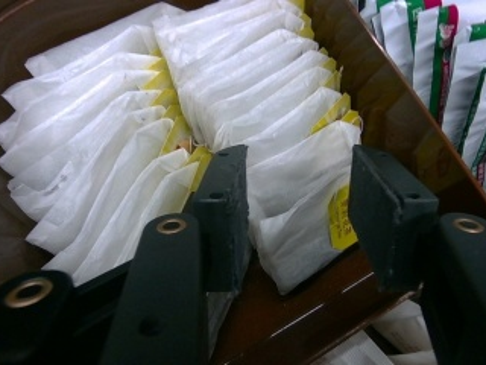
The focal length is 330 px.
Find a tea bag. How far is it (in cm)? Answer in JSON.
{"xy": [76, 218], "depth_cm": 9.7}
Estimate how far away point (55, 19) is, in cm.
10.3
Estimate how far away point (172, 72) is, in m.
0.115
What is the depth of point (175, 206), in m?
0.106
